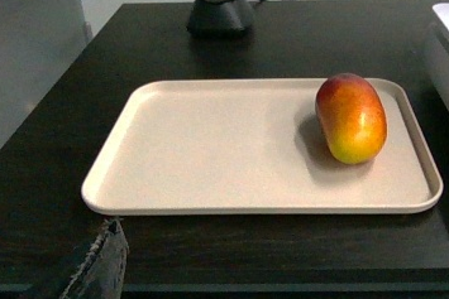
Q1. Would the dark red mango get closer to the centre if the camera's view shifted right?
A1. yes

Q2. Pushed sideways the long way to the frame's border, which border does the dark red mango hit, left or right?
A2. left

